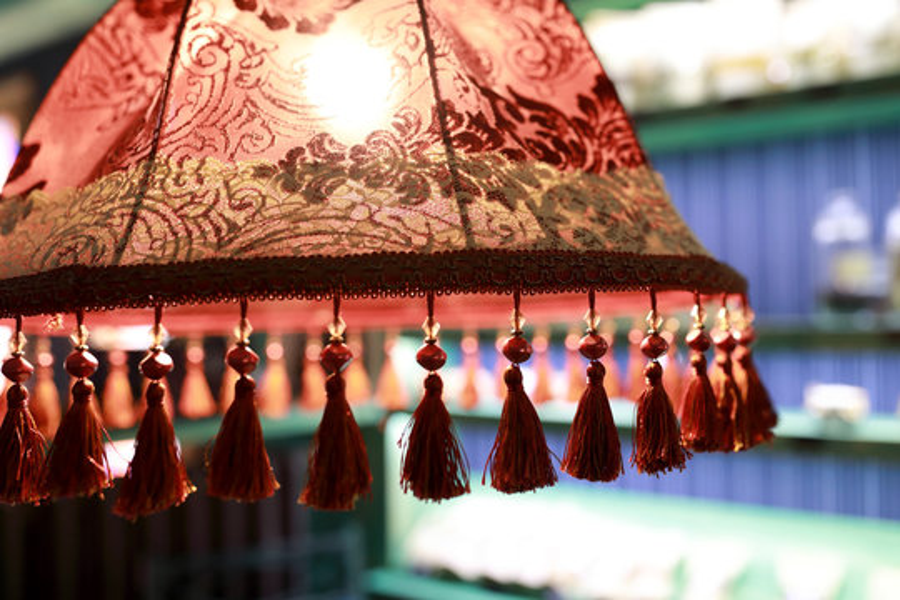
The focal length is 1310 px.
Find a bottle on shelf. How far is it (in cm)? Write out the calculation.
Location: (844, 255)
Edge pixels: (839, 190), (849, 310)
Apparent size = √((849 - 839)² + (310 - 190)²) = 120 px
True size ≈ 22.0 cm
Depth = focal length · true size / apparent size = 1310 · 22.0 / 120 = 240.2 cm
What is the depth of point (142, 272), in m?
0.928
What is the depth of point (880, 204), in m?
2.483
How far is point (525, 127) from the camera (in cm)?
105.0
